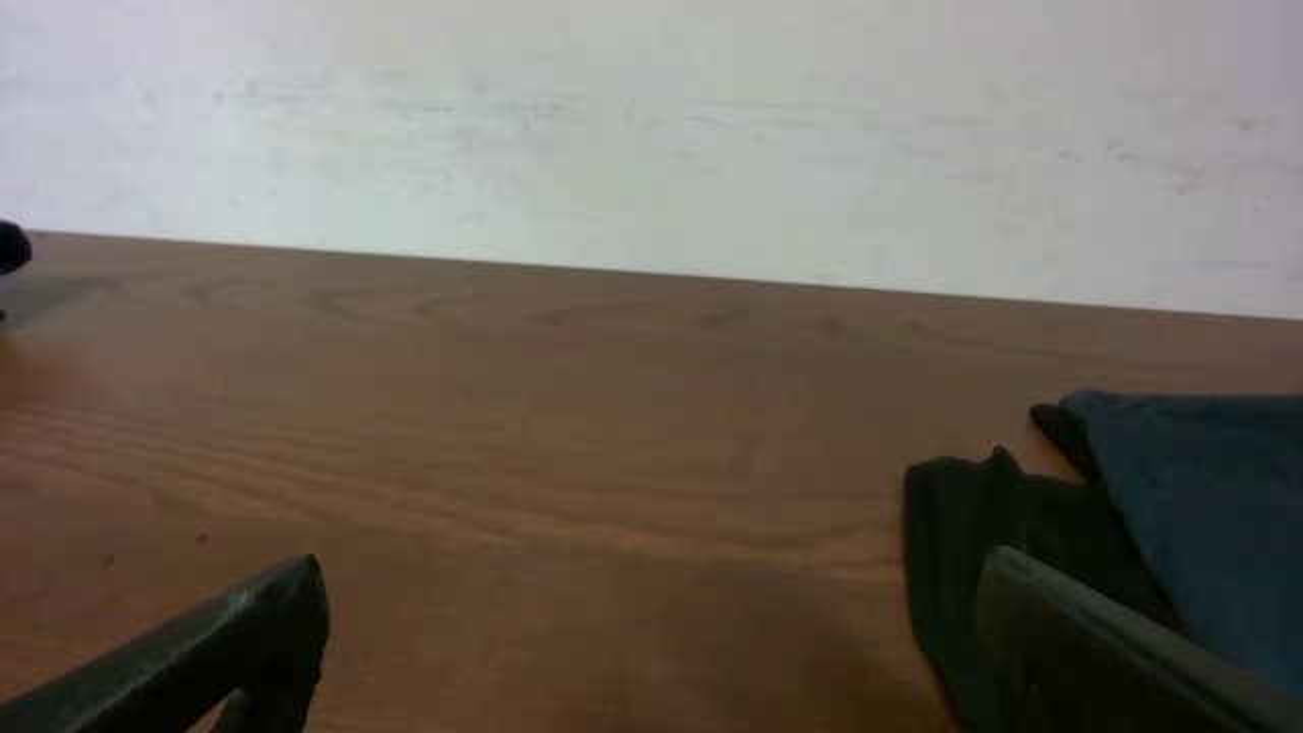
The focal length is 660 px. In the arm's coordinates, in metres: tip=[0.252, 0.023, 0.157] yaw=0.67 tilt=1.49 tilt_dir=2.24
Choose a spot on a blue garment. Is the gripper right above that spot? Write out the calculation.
Blue garment: at (1202, 508)
Going straight down, the gripper lands: below the picture
Offset right in the picture ≈ 0.283 m
Offset up in the picture ≈ 0.192 m
Picture right, in the arm's axes = (cos(yaw), sin(yaw)) = (cos(0.67), sin(0.67)) = (0.784, 0.621)
Picture up, in the arm's axes = (-sin(yaw), cos(yaw)) = (-0.621, 0.784)
Move = offset right × picture right + offset up × picture up = 0.283 × (0.784, 0.621) + 0.192 × (-0.621, 0.784) = (0.103, 0.326) m
New position = tip + move = (0.252, 0.023) + (0.103, 0.326) = (0.355, 0.349) m
Length of the move = √(0.103² + 0.326²) = 0.342 m
Lined up (within 0.02 m)? 0.342 ≥ 0.02, so no
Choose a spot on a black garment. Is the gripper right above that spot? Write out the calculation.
Black garment: at (951, 536)
Going straight down, the gripper lands: below the picture
Offset right in the picture ≈ 0.153 m
Offset up in the picture ≈ 0.181 m
Picture right, in the arm's axes = (cos(yaw), sin(yaw)) = (cos(0.67), sin(0.67)) = (0.784, 0.621)
Picture up, in the arm's axes = (-sin(yaw), cos(yaw)) = (-0.621, 0.784)
Move = offset right × picture right + offset up × picture up = 0.153 × (0.784, 0.621) + 0.181 × (-0.621, 0.784) = (0.008, 0.237) m
New position = tip + move = (0.252, 0.023) + (0.008, 0.237) = (0.260, 0.260) m
Length of the move = √(0.008² + 0.237²) = 0.237 m
Lined up (within 0.02 m)? 0.237 ≥ 0.02, so no
